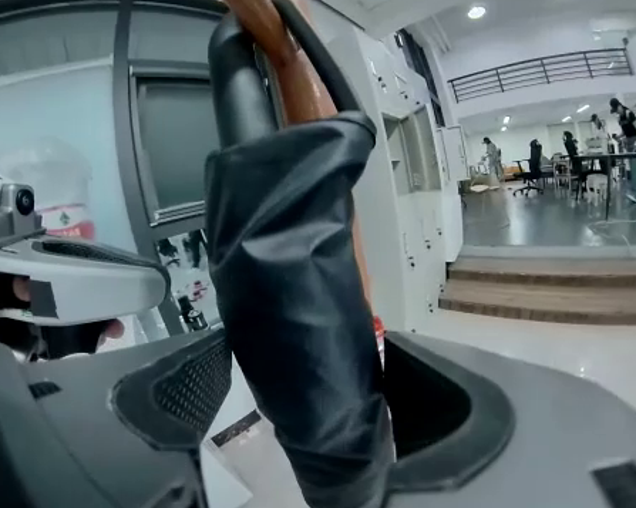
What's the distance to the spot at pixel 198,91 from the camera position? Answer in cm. 92.8 centimetres
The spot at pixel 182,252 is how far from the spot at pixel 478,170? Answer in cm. 701.5 centimetres
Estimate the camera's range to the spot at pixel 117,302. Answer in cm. 8.7 centimetres
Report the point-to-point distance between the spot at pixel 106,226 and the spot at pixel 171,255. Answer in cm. 36.8 centimetres
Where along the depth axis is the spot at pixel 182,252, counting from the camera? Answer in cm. 109.2 centimetres
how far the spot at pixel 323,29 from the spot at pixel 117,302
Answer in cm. 211.5 centimetres
